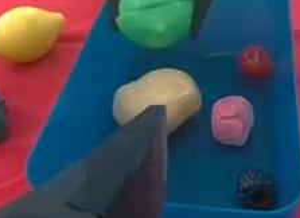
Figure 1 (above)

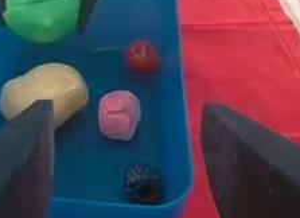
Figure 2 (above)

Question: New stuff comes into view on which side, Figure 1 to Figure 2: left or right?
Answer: right

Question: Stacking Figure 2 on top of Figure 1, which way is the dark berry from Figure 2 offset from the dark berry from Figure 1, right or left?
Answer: left

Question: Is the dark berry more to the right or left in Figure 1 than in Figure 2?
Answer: right

